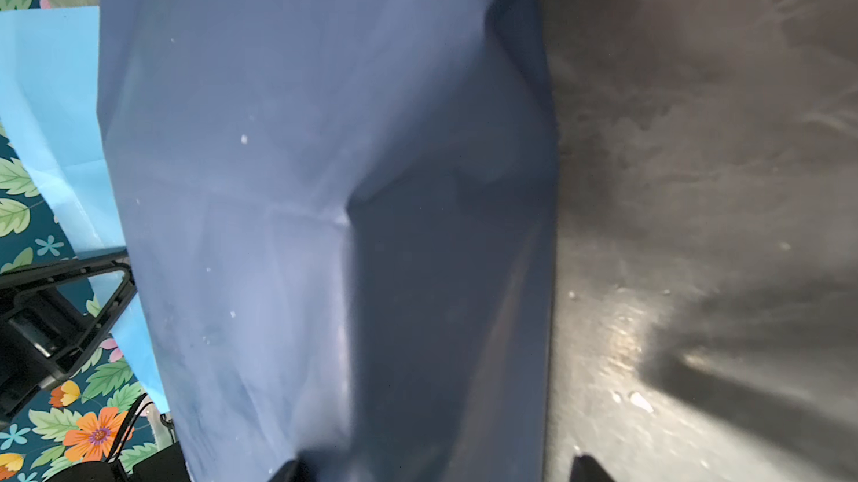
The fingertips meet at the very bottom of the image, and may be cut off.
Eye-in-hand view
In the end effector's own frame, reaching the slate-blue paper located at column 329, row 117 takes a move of 1.5 centimeters left, 7.9 centimeters up and 0.2 centimeters back.
